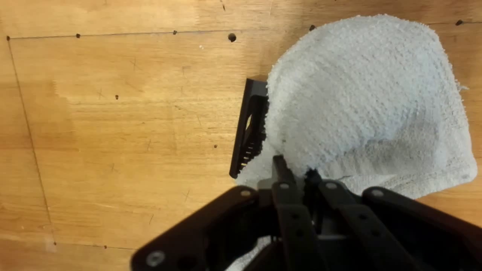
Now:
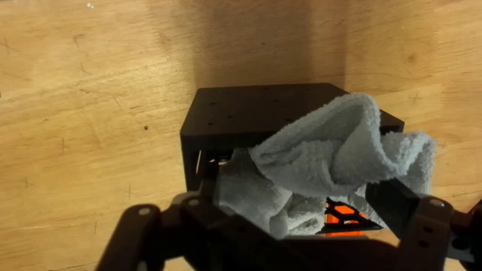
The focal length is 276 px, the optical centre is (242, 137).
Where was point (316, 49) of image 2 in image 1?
hidden
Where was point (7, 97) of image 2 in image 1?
[122, 100]
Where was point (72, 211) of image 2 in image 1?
[138, 200]
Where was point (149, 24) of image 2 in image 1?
[240, 67]
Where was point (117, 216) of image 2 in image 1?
[171, 214]
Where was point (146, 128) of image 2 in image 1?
[215, 146]
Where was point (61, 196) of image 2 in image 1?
[134, 185]
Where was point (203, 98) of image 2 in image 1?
hidden
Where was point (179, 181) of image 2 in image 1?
hidden
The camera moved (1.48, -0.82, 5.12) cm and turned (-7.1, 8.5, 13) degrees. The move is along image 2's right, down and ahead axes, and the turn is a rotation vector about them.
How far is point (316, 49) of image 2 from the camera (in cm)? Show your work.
Match in image 1: hidden, so can't triangulate
Estimated depth ≈ 27.5 cm
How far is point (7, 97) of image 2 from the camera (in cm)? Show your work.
Match in image 1: (122, 100)
Lens distortion: small
Corrected for the turn = (122, 100) rotated by (7.1, -8.5, -13) degrees = (57, 96)
Parallax in x = 57 - 7 = 50 px
Pixels from centre = 57 - 242 = -185 px
Depth = (focal length × move right - pixels from centre × move ahead) / parallax = (276 × 1.48 - (-185) × 5.12) / 50 = (408.48 - (-947.2)) / 50 = 1355.68 / 50 = 27.1 cm
